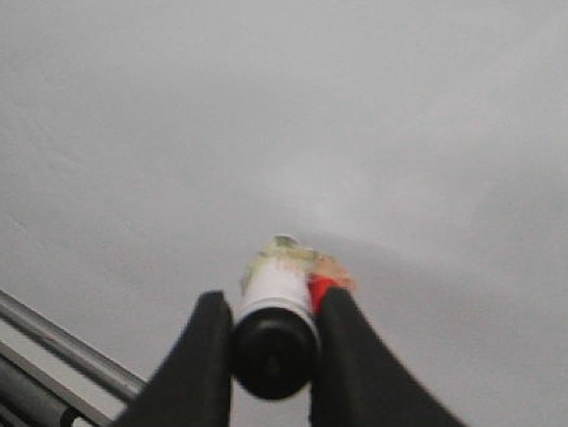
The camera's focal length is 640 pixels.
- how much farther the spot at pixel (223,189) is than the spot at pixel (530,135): 3.3 inches
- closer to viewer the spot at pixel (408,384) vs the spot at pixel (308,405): the spot at pixel (408,384)
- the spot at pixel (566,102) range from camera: 6.6 inches
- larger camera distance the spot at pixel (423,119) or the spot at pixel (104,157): the spot at pixel (104,157)
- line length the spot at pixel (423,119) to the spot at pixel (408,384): 4.8 inches
